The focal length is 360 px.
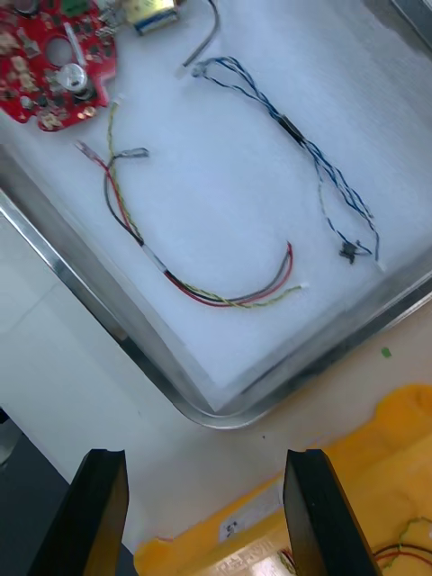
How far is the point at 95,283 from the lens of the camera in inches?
9.76

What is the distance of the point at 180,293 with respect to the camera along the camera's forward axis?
255mm

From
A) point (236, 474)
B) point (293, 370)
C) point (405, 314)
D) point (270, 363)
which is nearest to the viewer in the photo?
point (405, 314)

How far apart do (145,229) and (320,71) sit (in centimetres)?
15.0

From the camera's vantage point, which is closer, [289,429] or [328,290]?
[328,290]

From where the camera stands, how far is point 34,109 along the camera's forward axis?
0.235 m

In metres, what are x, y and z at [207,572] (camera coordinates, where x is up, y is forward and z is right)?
(-0.184, 0.226, -0.001)

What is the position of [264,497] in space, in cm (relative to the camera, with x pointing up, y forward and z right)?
(-15.7, 26.4, 4.2)

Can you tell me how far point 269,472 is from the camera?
28.2 centimetres

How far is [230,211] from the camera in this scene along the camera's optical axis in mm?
239

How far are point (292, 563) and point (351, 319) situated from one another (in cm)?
21.3

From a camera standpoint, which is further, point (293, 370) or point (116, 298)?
point (116, 298)

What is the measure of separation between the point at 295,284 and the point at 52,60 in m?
0.221

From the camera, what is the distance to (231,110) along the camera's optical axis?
228mm

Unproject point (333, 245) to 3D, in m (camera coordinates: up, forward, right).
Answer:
(0.028, 0.232, 0.082)

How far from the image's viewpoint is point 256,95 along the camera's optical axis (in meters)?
0.224

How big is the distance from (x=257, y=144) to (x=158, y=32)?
0.096 metres

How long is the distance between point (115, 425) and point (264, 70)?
0.938 ft

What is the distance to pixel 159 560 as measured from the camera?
0.934 ft

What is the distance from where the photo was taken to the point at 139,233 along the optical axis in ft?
0.827

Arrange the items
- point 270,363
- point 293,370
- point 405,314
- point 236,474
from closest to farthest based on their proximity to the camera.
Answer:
1. point 405,314
2. point 293,370
3. point 270,363
4. point 236,474

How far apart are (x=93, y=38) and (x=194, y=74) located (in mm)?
71

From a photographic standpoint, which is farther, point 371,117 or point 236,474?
point 236,474
